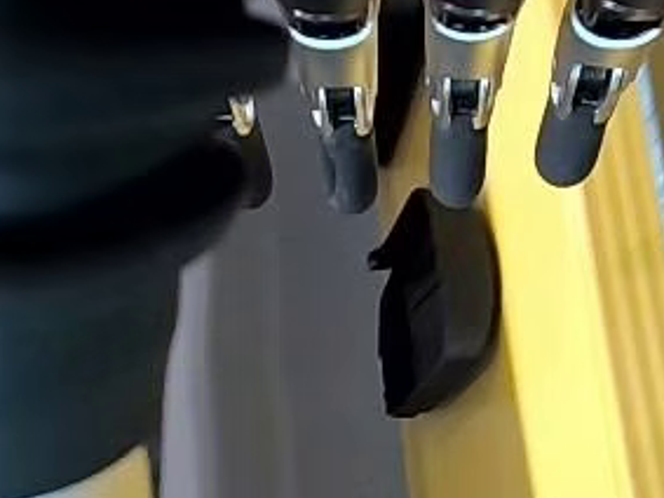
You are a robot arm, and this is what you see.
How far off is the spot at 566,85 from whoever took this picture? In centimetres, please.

Roughly 14.0 cm.

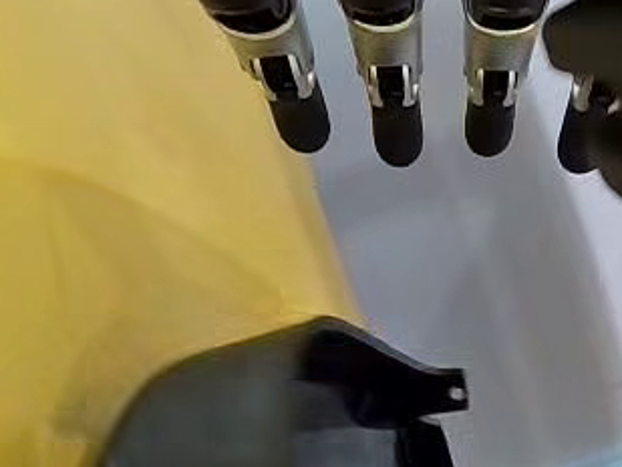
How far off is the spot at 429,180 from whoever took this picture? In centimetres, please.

Roughly 63.6 cm.

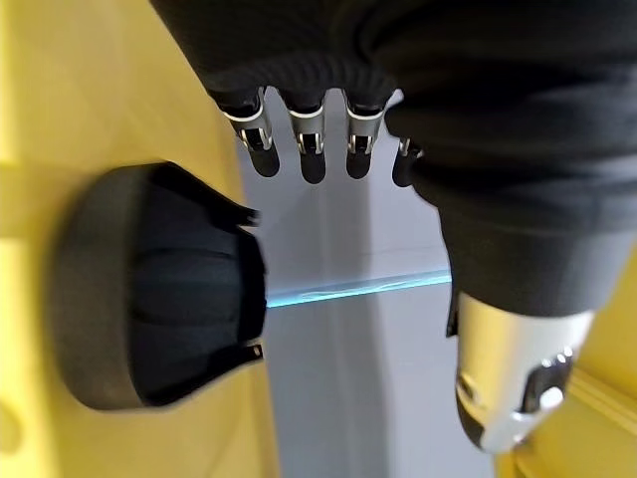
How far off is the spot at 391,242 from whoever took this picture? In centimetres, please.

Roughly 69.6 cm.

